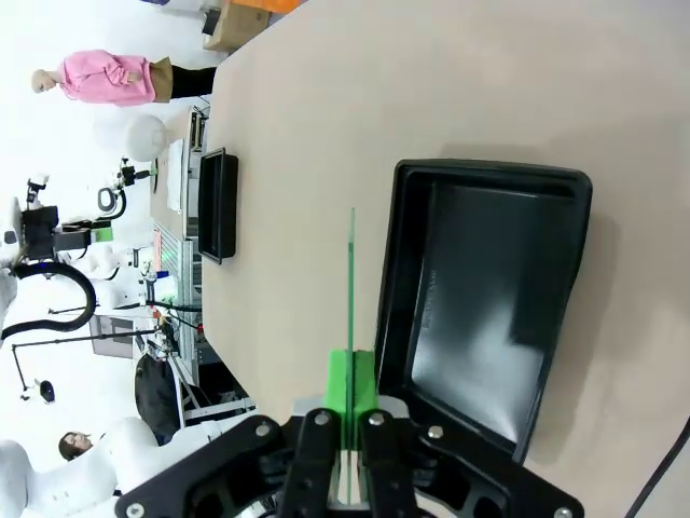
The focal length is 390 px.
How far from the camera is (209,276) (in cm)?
75.7

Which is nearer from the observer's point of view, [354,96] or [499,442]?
[499,442]

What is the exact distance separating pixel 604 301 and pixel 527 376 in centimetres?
6.8

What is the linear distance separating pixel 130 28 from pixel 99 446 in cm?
325.7

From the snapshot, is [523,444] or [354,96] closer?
[523,444]

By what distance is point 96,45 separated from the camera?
7.588ft

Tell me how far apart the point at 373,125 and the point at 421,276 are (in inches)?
5.62

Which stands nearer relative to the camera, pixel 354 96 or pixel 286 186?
pixel 354 96

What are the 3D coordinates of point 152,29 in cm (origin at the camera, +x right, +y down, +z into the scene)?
(-163.8, -204.3, 254.8)

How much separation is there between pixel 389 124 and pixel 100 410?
351.3 centimetres

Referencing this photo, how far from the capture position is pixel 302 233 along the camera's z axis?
434 millimetres

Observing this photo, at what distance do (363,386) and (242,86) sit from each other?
603 millimetres

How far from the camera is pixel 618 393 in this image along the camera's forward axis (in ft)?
0.54

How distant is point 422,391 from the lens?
29.0cm

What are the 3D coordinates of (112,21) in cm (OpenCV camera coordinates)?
(-193.7, -207.3, 231.4)

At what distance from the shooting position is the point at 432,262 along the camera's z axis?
10.93 inches

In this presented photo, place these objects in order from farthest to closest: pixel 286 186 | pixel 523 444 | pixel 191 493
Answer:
pixel 286 186
pixel 523 444
pixel 191 493

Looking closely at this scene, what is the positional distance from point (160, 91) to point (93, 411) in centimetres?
265.8

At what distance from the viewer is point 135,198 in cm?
282.9

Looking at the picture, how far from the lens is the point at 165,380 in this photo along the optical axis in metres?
1.72

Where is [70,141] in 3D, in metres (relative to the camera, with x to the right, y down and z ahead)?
(-2.163, -1.005, 2.381)

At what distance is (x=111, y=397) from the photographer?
2757mm

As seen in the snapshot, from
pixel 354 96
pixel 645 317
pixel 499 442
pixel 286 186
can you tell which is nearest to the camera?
pixel 645 317
